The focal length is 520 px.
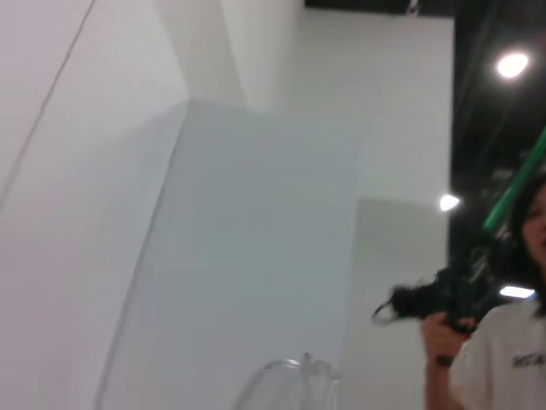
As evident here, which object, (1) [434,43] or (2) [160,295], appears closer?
(2) [160,295]

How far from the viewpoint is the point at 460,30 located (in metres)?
3.407

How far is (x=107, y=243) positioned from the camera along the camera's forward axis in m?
0.849

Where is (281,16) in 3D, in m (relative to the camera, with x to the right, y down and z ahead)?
(0.062, -0.810, 2.219)

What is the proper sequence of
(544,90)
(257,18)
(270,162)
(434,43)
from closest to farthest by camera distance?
(270,162)
(257,18)
(434,43)
(544,90)

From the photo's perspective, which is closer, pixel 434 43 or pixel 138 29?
pixel 138 29

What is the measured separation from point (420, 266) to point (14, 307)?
1.747 m

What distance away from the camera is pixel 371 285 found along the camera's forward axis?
2.065 metres

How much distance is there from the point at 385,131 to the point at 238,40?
1.113 metres

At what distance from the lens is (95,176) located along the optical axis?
31.05 inches

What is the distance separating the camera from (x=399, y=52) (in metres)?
2.733

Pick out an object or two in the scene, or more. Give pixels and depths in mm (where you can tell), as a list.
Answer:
- white shirt (503, 359): 1145 mm
- glasses (290, 383)

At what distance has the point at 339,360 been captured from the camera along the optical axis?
0.903m

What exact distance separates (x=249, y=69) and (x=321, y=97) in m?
0.899

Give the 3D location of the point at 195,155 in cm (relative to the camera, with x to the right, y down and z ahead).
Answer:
(-15.3, -11.0, 110.9)

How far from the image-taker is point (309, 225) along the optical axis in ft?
3.386

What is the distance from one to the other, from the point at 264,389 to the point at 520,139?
12.814ft

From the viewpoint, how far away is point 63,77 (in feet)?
2.211
